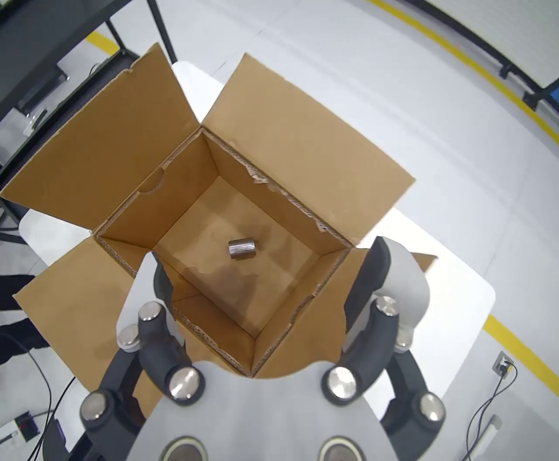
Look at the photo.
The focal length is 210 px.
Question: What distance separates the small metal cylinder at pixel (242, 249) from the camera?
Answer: About 41.9 cm.

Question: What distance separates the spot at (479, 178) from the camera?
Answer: About 122.0 cm.

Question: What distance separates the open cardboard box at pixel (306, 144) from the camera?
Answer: About 29.4 cm.

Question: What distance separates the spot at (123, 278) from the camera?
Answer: About 27.5 cm.

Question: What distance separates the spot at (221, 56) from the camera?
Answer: About 129.7 cm.

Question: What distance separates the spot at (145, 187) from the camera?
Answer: About 31.6 cm.

